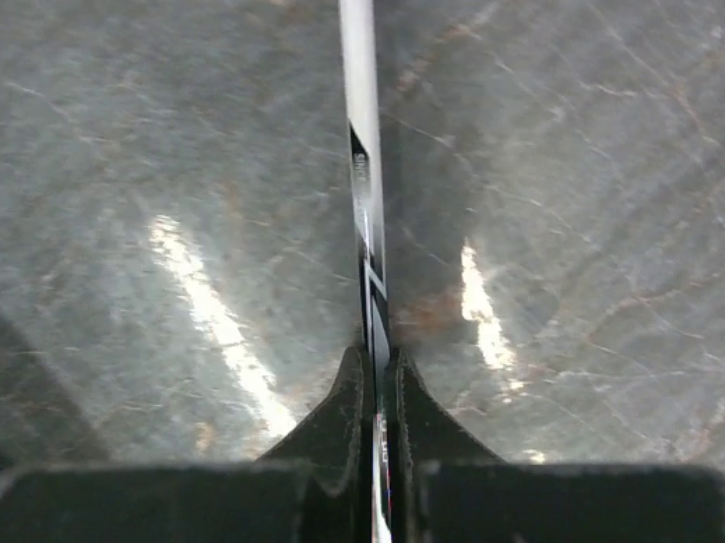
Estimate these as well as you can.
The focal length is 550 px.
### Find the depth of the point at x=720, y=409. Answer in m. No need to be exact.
0.16 m

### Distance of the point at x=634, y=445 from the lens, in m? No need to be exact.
0.16 m

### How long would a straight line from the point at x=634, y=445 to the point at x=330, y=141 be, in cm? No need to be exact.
13 cm

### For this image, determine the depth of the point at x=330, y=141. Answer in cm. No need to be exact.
13 cm

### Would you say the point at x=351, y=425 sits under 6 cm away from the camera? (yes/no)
no

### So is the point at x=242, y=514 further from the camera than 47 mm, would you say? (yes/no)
no

